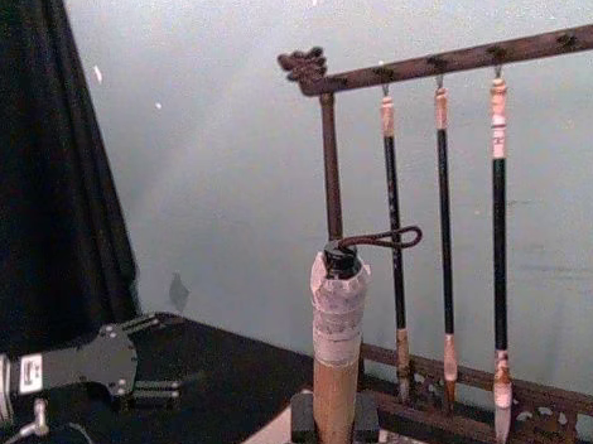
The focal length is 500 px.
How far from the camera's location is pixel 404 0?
495 millimetres

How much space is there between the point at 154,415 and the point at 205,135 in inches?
15.81

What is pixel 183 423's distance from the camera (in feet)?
1.819

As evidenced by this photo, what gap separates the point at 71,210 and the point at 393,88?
0.694 m

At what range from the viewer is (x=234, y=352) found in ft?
2.407

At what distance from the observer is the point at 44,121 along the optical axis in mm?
951

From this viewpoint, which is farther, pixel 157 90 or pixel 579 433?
pixel 157 90

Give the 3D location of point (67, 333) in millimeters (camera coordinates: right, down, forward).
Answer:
(-451, 221, 977)

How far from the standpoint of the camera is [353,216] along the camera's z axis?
0.588 meters

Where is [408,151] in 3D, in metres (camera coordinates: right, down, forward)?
(0.116, -0.072, 0.518)

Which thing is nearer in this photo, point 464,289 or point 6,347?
point 464,289

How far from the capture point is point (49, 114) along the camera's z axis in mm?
945

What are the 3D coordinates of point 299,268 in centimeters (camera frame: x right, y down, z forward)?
(0.5, 6.3, 67.4)

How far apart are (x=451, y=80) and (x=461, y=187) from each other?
102mm

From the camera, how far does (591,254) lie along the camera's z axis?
413 millimetres

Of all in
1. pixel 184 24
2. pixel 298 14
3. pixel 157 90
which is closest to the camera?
pixel 298 14

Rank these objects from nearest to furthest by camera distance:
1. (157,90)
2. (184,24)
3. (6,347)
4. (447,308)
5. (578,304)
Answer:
(447,308)
(578,304)
(184,24)
(157,90)
(6,347)

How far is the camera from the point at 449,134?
0.483 meters

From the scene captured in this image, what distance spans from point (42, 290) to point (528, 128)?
0.885 m

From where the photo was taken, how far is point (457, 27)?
18.21 inches

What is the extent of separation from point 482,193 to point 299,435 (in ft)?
1.264

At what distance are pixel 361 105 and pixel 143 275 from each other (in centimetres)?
62.9

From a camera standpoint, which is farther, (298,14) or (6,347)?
(6,347)
